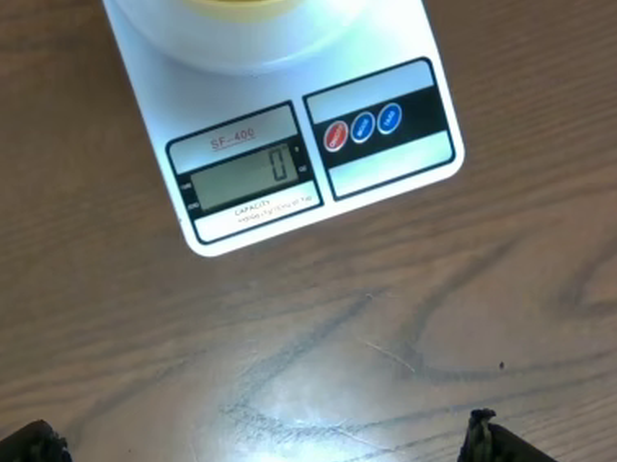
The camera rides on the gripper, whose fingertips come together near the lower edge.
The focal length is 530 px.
What do the fingertips have to move, sideways, up/down and forward/back, to reach the scale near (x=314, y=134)? Use mm. Reply in plain English.
Answer:
25 mm to the right, 15 mm up and 200 mm forward in the hand's frame.
